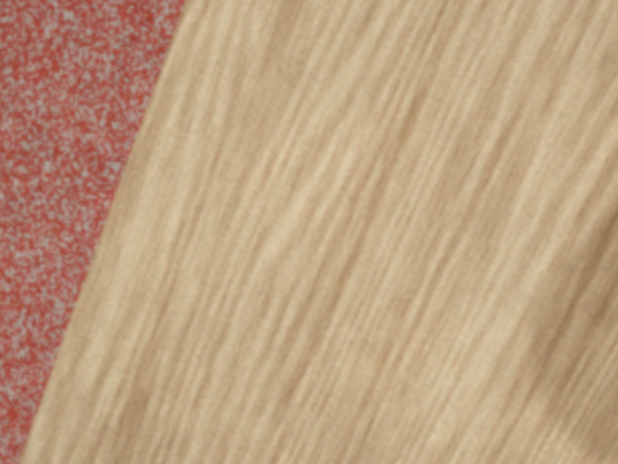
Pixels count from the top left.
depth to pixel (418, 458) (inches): 6.7
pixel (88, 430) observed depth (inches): 7.6
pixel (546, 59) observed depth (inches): 6.0
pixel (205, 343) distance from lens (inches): 7.1
